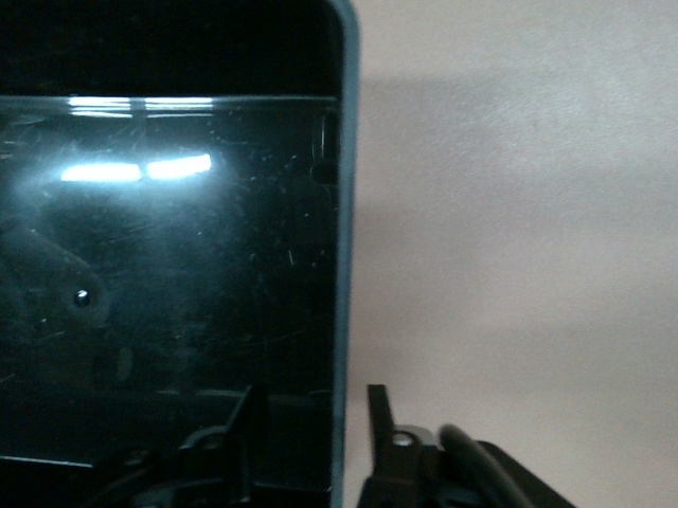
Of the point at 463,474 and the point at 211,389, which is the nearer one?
the point at 463,474

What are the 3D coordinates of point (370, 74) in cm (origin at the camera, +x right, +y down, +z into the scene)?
(1.4, -8.7, 19.7)

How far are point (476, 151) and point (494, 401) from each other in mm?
133

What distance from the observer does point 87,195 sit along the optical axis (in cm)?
20.6

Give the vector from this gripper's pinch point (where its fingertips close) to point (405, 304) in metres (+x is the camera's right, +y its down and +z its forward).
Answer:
(0.044, -0.034, 0.052)

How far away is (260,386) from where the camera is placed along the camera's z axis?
0.729 ft

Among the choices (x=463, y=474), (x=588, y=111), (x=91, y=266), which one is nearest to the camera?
(x=463, y=474)

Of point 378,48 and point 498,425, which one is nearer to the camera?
point 378,48

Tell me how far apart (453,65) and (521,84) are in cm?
3.3

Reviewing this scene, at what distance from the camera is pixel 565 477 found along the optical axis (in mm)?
225

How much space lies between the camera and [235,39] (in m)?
0.127

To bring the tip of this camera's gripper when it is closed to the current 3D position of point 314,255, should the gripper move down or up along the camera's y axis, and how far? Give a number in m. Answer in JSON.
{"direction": "up", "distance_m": 0.060}

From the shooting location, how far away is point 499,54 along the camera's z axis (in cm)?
19.0

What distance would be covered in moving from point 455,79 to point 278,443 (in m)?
0.212

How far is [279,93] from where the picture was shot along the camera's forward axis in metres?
0.183

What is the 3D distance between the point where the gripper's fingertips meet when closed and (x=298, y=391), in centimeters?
5.9

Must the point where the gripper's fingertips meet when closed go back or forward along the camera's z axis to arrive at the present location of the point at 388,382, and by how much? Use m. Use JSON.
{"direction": "forward", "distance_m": 0.057}

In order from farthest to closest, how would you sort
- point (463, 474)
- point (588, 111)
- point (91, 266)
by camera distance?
point (91, 266) > point (588, 111) > point (463, 474)

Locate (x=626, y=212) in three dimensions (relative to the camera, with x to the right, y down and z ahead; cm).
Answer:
(13.8, -2.1, 19.6)

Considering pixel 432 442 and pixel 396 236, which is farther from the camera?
pixel 396 236

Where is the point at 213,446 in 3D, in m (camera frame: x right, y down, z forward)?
(-0.036, 0.053, 0.114)

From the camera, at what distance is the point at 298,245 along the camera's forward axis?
203 mm

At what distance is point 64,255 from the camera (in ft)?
0.701

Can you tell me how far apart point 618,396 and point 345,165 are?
0.676 feet

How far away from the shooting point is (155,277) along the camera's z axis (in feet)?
0.698

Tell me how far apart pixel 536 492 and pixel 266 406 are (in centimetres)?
11.0

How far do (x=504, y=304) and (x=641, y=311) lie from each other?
0.067m
